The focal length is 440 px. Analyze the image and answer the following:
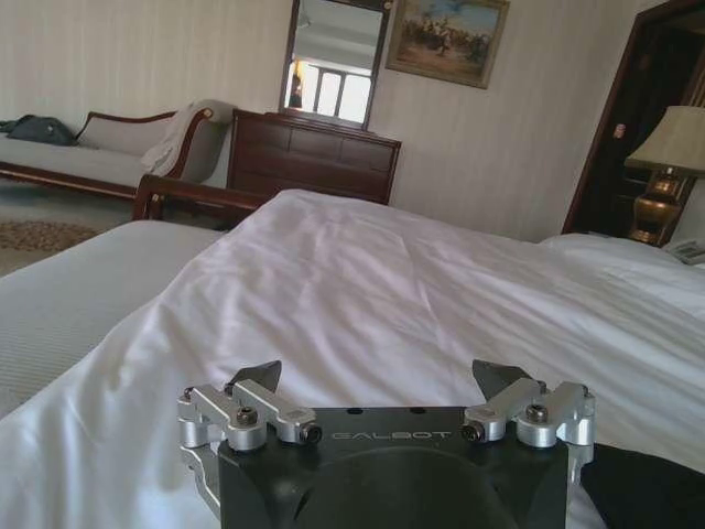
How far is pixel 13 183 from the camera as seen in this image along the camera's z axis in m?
3.213

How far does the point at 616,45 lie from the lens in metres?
3.293

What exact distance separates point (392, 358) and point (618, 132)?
363.2 centimetres

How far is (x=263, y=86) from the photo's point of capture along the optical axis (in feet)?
10.836

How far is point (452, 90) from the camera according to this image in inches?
132.05

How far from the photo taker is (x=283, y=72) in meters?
3.247

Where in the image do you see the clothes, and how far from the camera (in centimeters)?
(650, 489), 37.8 centimeters

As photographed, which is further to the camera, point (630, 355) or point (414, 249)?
point (414, 249)

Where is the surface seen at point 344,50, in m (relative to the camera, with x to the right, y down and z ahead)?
(-0.083, -1.639, 3.219)

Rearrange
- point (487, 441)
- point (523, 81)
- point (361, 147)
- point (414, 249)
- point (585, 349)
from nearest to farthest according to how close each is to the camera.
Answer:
point (487, 441), point (585, 349), point (414, 249), point (361, 147), point (523, 81)

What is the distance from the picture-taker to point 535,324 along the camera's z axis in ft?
2.500

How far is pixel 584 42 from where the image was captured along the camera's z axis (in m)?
3.279

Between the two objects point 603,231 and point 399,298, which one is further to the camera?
point 603,231

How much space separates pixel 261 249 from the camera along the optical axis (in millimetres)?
876

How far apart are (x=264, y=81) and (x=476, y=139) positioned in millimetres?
1710

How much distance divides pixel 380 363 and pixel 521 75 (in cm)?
347.5

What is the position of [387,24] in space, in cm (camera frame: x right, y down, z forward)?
(23.5, -181.1, 318.6)

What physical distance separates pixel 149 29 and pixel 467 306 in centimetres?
346.8
